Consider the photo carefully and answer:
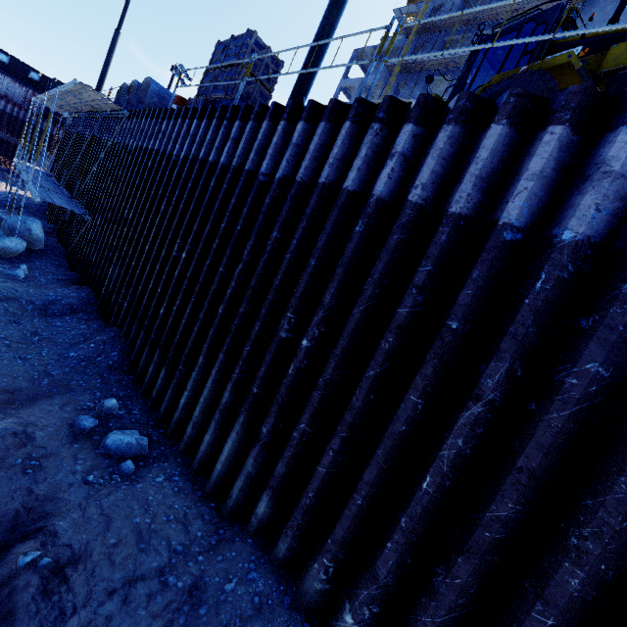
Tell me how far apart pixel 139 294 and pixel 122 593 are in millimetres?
6123

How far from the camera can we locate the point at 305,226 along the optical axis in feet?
14.7

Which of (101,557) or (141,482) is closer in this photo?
(101,557)

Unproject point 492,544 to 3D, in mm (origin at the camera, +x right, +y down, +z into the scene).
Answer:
(1409, 1818, 2471)

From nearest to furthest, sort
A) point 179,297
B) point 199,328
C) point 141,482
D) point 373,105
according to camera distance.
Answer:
1. point 373,105
2. point 141,482
3. point 199,328
4. point 179,297

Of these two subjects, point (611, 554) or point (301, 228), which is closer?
point (611, 554)

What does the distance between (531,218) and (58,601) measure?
18.1 feet

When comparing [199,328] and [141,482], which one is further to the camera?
[199,328]

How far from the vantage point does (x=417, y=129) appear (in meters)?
3.64

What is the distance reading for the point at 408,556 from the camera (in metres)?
2.88

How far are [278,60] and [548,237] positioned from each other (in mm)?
9813

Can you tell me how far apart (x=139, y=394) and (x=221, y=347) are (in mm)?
2699

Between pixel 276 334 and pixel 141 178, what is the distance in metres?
7.97

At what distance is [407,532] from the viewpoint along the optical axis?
2857 millimetres

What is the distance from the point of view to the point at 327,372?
374 cm

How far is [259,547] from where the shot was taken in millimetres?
3871

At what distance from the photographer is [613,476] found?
6.98ft

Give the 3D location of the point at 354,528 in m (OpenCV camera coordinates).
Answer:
(0.42, 2.21, 3.23)

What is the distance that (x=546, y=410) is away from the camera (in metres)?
2.41

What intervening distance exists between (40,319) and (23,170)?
40.0ft

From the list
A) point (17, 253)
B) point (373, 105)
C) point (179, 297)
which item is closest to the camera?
point (373, 105)

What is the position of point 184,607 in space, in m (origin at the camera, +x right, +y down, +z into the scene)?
(-1.30, 2.98, 3.17)

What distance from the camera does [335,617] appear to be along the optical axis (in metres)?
3.23
